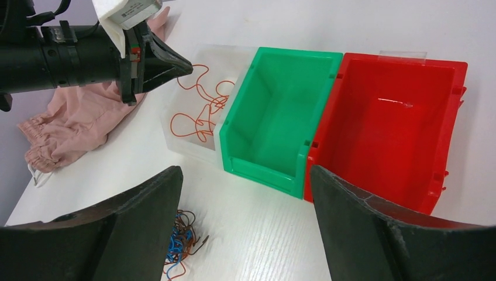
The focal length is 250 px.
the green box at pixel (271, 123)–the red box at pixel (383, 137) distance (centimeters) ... 16
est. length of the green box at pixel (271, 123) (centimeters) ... 18
